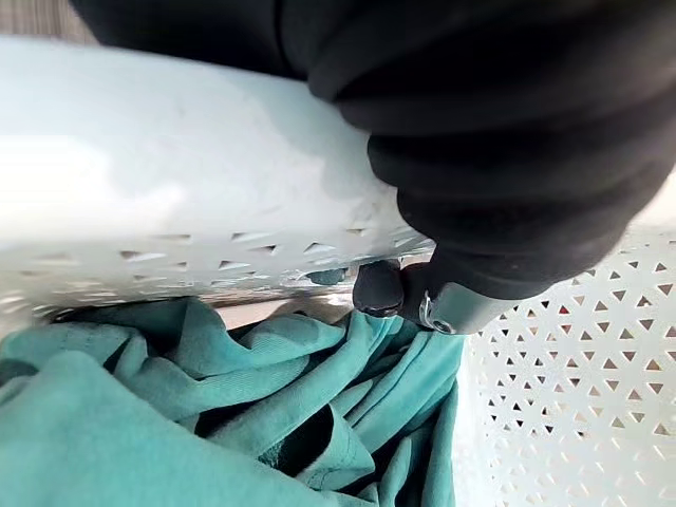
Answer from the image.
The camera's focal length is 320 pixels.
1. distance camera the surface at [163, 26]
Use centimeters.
Around 5.3 cm.
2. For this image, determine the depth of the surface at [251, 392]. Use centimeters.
Around 11.3 cm.
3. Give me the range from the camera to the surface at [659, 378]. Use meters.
Around 0.156 m.
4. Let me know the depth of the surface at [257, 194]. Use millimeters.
Around 59 mm.
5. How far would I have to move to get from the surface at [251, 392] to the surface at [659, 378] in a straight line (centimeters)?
Around 19.3 cm.
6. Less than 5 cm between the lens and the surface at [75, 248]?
Nope.
